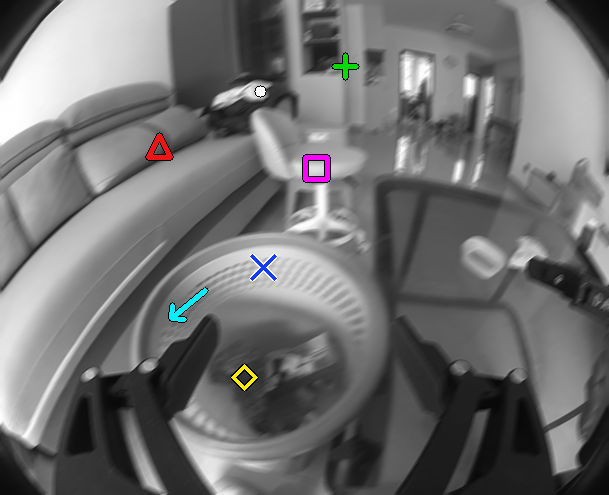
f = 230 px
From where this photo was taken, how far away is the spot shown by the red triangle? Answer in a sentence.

I'd say 841 mm.

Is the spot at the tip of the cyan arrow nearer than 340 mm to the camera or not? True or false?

true

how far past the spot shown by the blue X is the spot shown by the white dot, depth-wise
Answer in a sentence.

The spot shown by the white dot is farther by 611 mm.

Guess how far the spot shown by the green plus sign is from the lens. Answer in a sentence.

The spot shown by the green plus sign sits about 1661 mm away.

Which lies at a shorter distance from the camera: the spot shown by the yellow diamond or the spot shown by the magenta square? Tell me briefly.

The spot shown by the yellow diamond, it seems.

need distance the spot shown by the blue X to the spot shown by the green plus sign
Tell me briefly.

Around 2297 mm, point to point.

